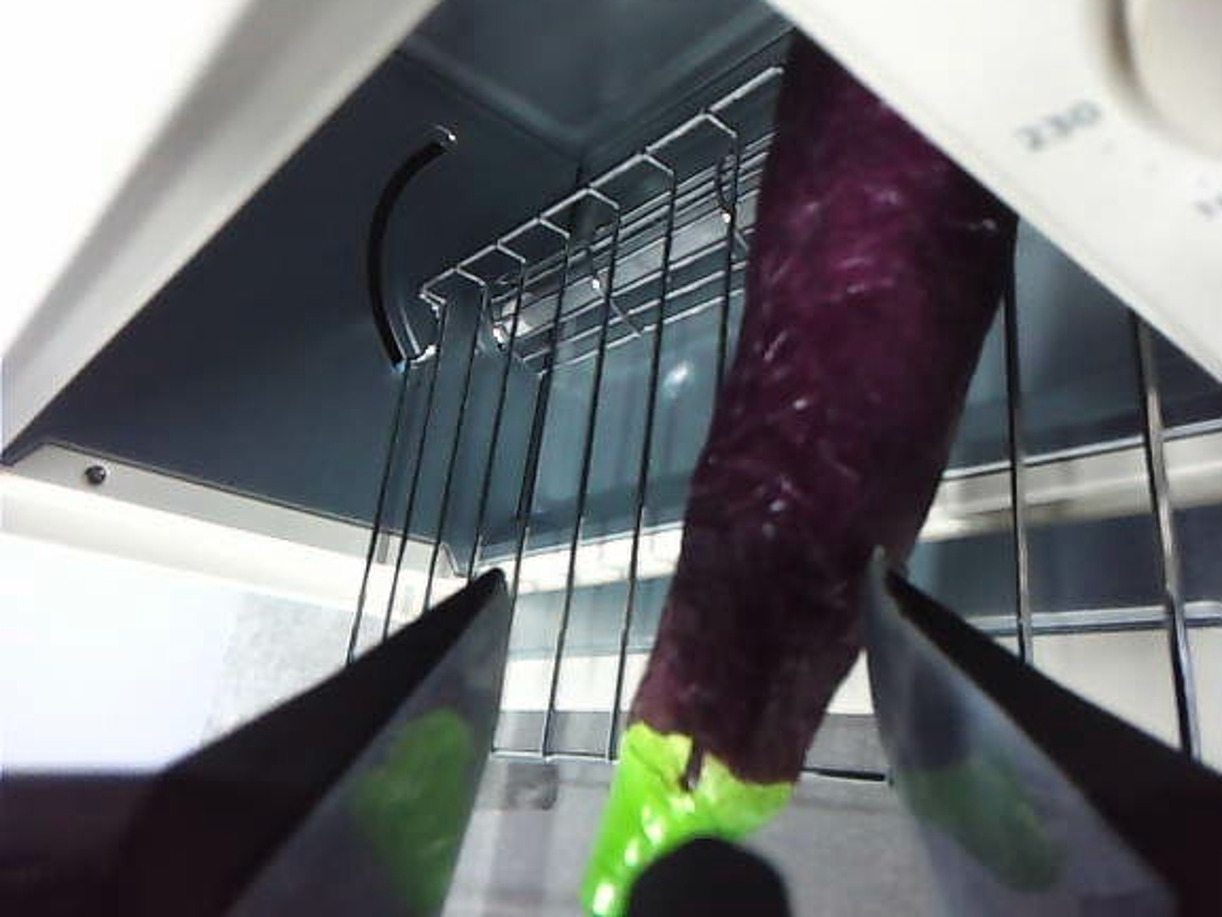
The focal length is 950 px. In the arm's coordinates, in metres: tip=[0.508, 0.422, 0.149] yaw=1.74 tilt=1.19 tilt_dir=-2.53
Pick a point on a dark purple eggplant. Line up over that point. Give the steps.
Dark purple eggplant: at (848, 411)
Going straight down, the gripper lands at: (693, 589)
Error right in the picture ≈ 0.027 m
Error up in the picture ≈ 0.018 m
Picture right, in the arm's axes = (cos(yaw), sin(yaw)) = (cos(1.74), sin(1.74)) = (-0.168, 0.986)
Picture up, in the arm's axes = (-sin(yaw), cos(yaw)) = (-0.986, -0.168)
Move = error right × picture right + error up × picture up = 0.027 × (-0.168, 0.986) + 0.018 × (-0.986, -0.168) = (-0.022, 0.024) m
Goal = tip + move = (0.508, 0.422) + (-0.022, 0.024) = (0.486, 0.446) m
Distance to move = √((-0.022)² + 0.024²) = 0.033 m
Lined up before moving (within 0.02 m)? 0.033 ≥ 0.02, so no
